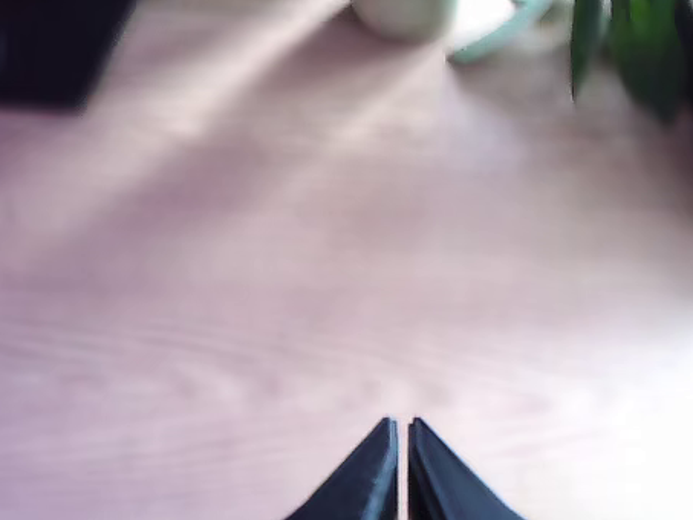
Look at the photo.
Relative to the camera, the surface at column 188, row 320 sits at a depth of 28.8 cm.
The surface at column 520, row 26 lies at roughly 39.5 cm from the camera.
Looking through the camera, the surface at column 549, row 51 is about 38.4 cm away.
